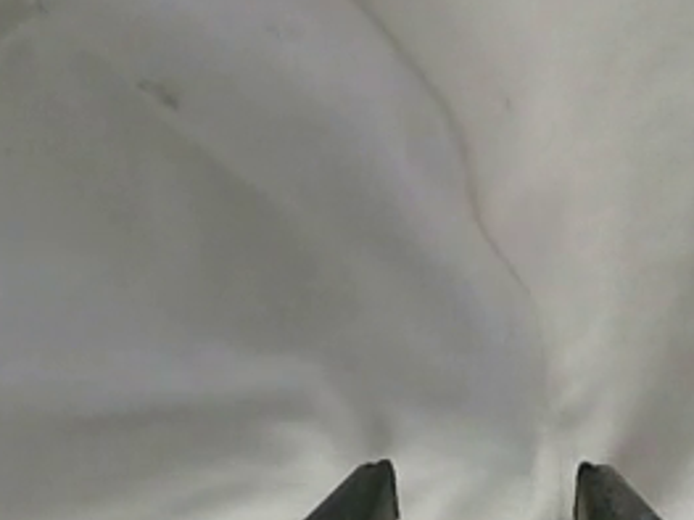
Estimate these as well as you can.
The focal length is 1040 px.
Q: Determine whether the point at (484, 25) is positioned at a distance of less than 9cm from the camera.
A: no
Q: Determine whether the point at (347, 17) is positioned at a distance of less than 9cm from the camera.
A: no
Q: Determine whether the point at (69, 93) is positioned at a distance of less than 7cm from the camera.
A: no
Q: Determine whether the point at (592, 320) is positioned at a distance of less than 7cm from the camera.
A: no
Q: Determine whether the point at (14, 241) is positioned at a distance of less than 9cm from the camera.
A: no
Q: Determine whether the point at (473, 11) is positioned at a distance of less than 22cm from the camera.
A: yes
